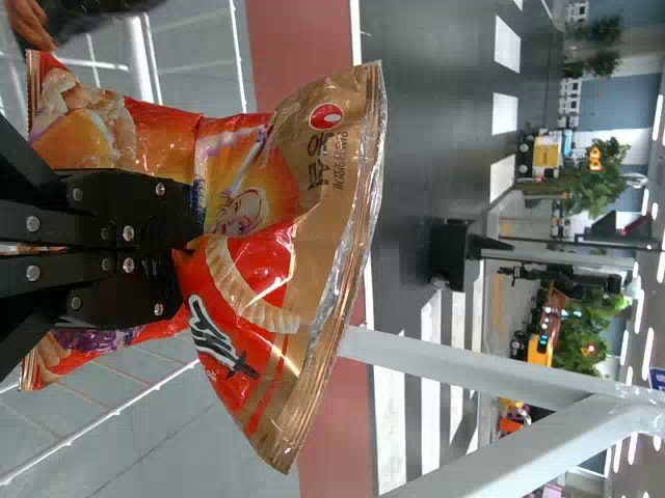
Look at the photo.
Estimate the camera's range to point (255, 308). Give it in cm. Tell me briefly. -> The camera is 13.0 centimeters from point (255, 308).
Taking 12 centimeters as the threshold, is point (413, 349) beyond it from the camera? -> Yes.
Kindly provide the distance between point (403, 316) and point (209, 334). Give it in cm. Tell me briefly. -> Best guess: 309.8 centimeters.
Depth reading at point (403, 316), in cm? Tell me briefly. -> The camera is 314.0 centimeters from point (403, 316).
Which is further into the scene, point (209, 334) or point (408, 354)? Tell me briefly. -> point (408, 354)
